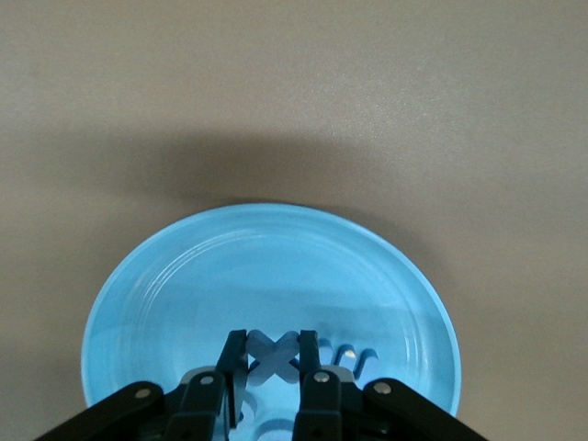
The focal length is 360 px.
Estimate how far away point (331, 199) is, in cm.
18.6
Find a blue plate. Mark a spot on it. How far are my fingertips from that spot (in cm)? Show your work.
Where the fingertips would meet: pixel (272, 351), depth: about 16.4 cm
Blue plate: pixel (274, 268), depth: about 19.0 cm
Forward = object depth - fingertip depth = 19.0 - 16.4 = 2.6 cm
Right of the fingertips: about -0.1 cm
Down from the fingertips: about -3.5 cm
Straight-line distance = sqrt(forward^2 + right^2 + down^2) = sqrt(2.6^2 + (-0.1)^2 + (-3.5)^2) = 4.4 cm
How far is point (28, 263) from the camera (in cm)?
19.8
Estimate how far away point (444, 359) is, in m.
0.180
